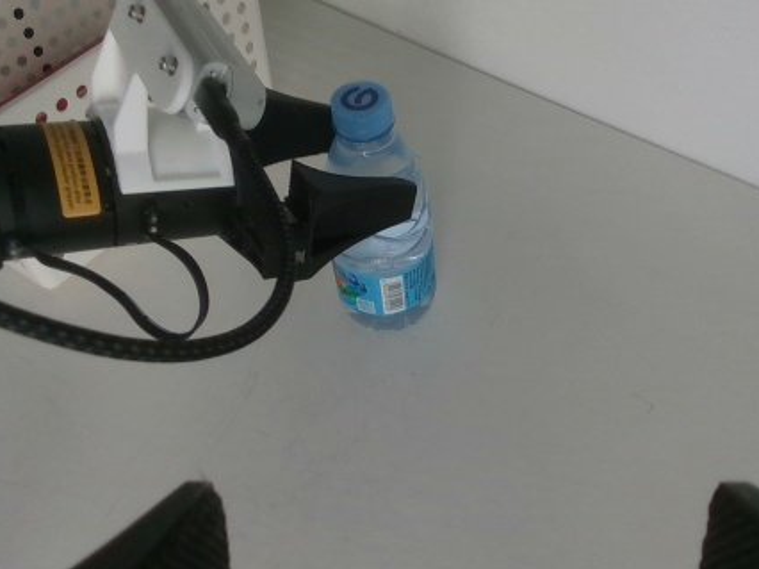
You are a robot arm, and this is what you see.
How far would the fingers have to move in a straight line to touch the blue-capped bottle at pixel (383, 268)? 14.2 inches.
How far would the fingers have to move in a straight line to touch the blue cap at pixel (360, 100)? 12.9 inches.
